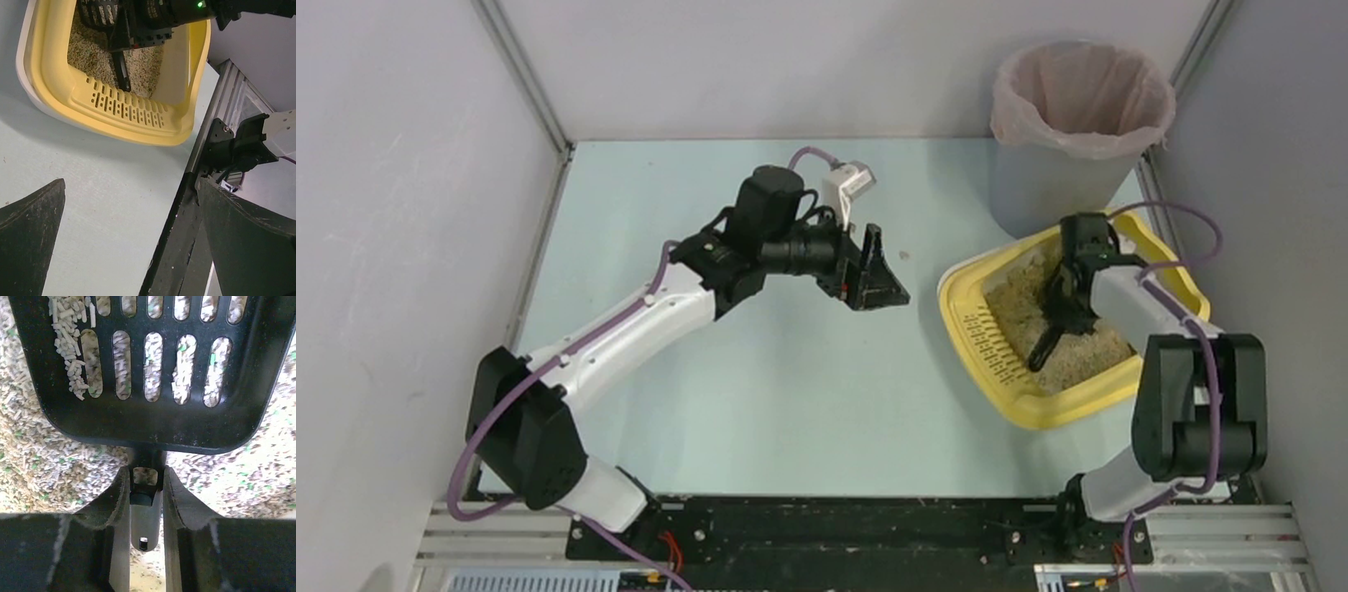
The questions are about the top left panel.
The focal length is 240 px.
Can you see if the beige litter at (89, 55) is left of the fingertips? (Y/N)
Y
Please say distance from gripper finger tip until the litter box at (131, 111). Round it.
Approximately 20 centimeters
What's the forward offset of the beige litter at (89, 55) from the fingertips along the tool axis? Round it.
Approximately 30 centimeters
